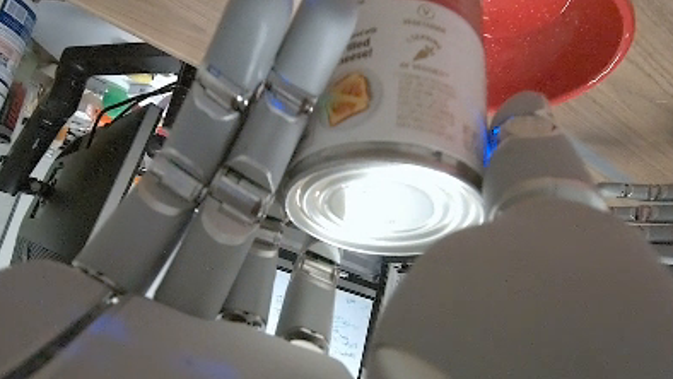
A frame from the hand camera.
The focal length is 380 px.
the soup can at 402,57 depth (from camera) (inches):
4.3
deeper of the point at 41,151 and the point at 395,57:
point at 41,151
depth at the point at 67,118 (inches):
25.9
